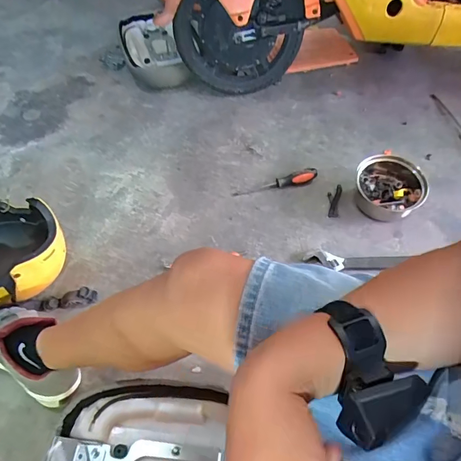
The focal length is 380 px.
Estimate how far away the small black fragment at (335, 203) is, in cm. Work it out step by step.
Edges: (337, 184), (332, 217)
Real span across the view ≈ 8.7 cm
Apparent span = √((337 − 332)² + (217 − 184)²) = 33 px
Distance from the camera = focal length × real span / apparent span = 380 × 8.7 / 33 = 100.2 cm
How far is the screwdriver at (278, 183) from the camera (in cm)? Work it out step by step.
Edges: (232, 196), (317, 170)
Real span across the view ≈ 23.3 cm
Apparent span = √((317 − 232)² + (196 − 170)²) = 89 px
Distance from the camera = focal length × real span / apparent span = 380 × 23.3 / 89 = 99.5 cm
